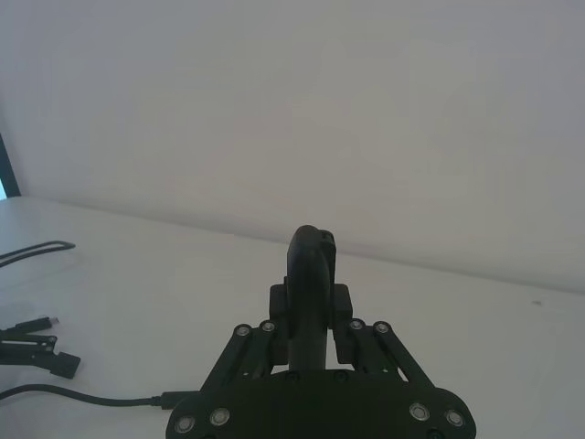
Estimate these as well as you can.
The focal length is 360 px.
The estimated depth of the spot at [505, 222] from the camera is 0.406 metres.
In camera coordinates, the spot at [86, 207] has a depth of 0.580 metres.
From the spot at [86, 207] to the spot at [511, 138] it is 0.601 metres.
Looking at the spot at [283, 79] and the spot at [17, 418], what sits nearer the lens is the spot at [17, 418].
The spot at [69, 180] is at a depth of 0.579 metres.
